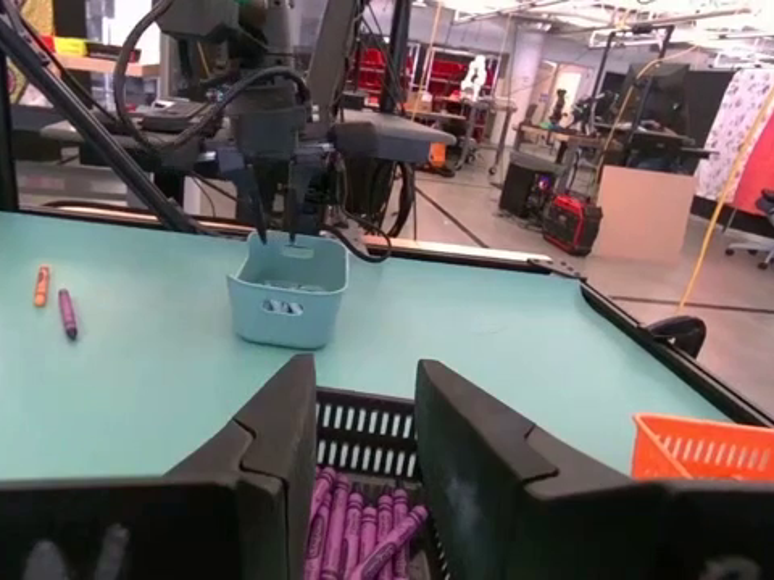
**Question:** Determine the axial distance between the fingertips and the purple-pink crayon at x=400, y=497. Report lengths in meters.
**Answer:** 0.142m

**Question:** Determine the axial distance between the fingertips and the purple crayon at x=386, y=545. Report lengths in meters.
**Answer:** 0.101m

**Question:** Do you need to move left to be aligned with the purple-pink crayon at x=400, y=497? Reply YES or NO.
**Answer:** NO

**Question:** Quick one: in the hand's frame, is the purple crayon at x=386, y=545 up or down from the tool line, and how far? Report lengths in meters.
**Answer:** Down by 0.151m

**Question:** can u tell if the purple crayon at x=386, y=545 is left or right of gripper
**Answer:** Right

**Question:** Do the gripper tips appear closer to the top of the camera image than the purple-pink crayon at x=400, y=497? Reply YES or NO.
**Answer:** YES

